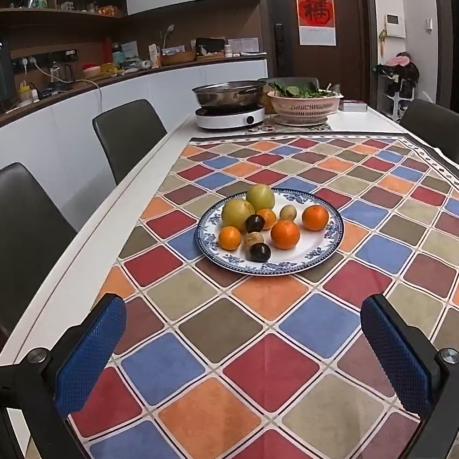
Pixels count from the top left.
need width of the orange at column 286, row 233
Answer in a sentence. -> Edge to edge, the orange at column 286, row 233 spans 3.9 cm.
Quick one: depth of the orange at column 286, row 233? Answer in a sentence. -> The orange at column 286, row 233 lies at roughly 36.9 cm from the camera.
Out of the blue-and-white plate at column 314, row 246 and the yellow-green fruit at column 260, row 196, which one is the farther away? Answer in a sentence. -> Comparing the yellow-green fruit at column 260, row 196 and the blue-and-white plate at column 314, row 246, the more distant object is the yellow-green fruit.
